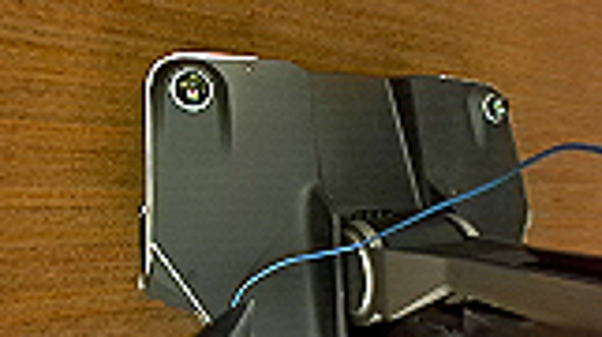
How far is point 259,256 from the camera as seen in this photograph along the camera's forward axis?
0.43 meters

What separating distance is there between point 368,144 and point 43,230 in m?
0.54

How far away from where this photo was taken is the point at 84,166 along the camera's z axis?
50.6 centimetres

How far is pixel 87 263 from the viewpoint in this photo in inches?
19.75

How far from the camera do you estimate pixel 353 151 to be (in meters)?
0.55

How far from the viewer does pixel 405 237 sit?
407mm

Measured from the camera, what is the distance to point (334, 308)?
1.361 ft

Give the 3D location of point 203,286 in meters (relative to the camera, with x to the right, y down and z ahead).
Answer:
(-0.116, 0.141, 0.402)

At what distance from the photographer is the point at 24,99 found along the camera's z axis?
1.928ft

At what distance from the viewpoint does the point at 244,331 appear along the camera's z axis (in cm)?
10.6

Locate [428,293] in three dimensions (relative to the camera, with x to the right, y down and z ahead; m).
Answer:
(0.127, 0.126, 0.339)

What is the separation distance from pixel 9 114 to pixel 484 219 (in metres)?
0.82

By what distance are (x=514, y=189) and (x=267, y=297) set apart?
49.8cm

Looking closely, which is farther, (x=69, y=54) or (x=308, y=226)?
(x=69, y=54)

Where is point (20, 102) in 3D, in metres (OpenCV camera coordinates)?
(-0.482, -0.113, 0.582)

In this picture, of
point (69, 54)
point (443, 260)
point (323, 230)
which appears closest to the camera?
point (443, 260)

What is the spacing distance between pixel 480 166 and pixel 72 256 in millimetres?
684

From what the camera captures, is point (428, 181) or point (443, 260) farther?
point (428, 181)

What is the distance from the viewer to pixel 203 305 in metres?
0.40

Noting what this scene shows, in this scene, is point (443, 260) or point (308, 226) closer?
point (443, 260)

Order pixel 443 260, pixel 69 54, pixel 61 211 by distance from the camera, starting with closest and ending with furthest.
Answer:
1. pixel 443 260
2. pixel 61 211
3. pixel 69 54

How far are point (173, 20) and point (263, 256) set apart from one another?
46.4cm

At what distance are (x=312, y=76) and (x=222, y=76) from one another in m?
0.17
